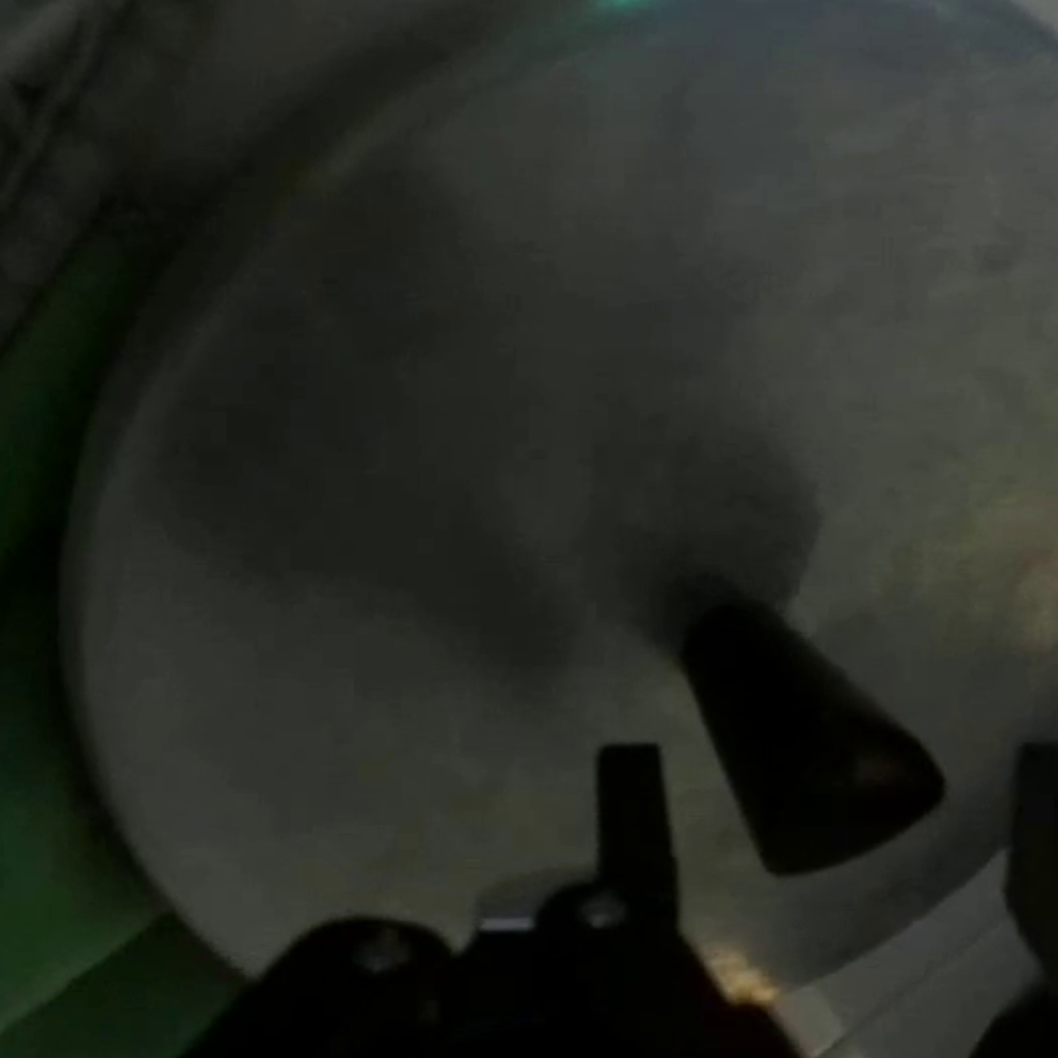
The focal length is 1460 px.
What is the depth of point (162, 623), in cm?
16.0
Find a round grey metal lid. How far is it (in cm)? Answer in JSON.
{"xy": [420, 394], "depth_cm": 15.3}
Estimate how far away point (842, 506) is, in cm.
17.3
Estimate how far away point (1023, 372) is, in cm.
17.1
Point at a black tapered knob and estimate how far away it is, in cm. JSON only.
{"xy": [794, 732], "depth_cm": 15.8}
